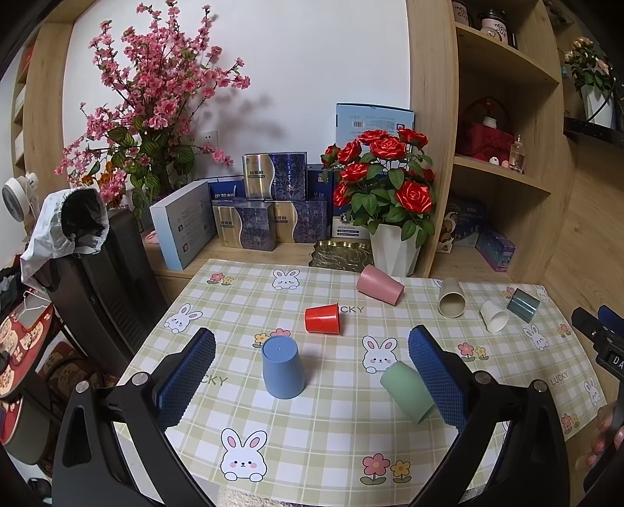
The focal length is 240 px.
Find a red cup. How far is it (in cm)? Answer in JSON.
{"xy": [321, 319], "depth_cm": 45.8}
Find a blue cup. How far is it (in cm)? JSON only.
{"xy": [282, 367], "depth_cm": 31.7}
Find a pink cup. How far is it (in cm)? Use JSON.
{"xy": [375, 284], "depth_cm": 55.1}
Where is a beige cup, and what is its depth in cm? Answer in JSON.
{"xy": [451, 302], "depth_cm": 53.8}
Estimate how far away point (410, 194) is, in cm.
46.7
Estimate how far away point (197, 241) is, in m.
0.822
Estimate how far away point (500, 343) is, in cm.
41.6
